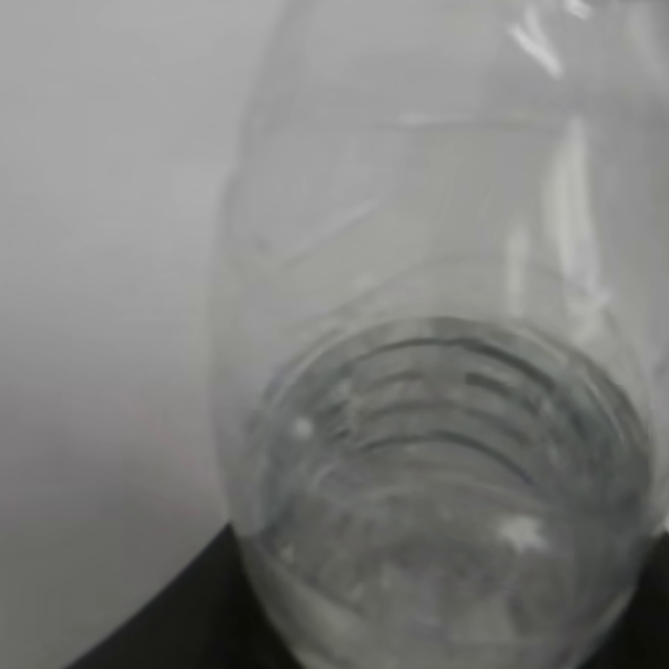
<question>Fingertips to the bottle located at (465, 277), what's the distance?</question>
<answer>approximately 14.9 centimeters</answer>
